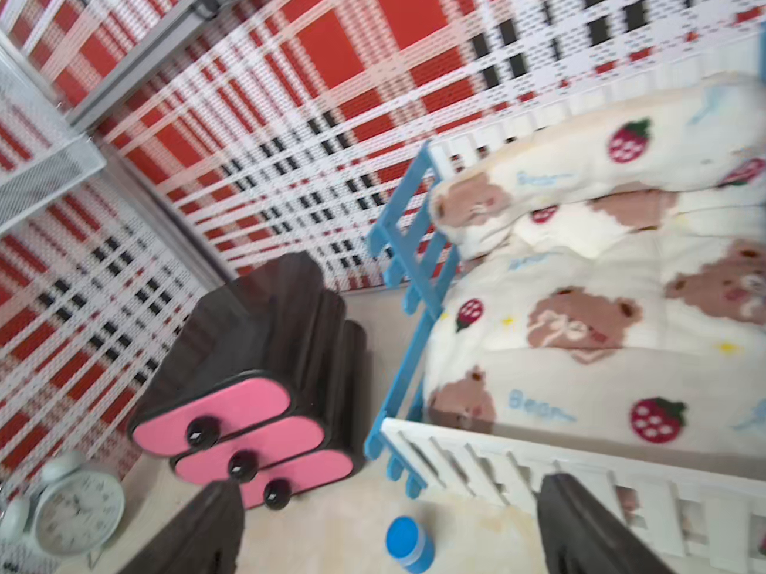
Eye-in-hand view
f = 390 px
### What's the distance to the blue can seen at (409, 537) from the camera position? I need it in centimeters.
33.5 centimeters

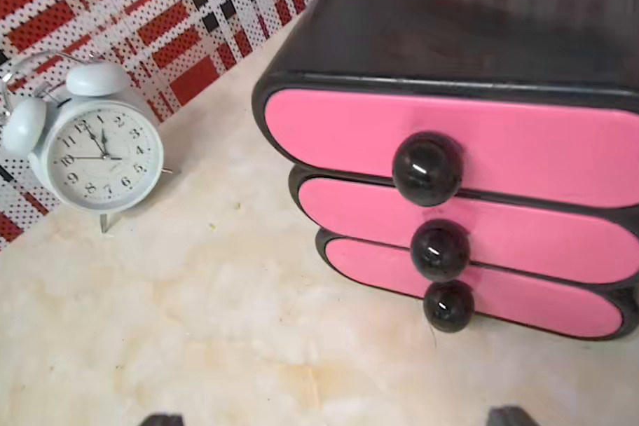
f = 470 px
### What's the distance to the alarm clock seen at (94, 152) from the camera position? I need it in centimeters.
43.0 centimeters

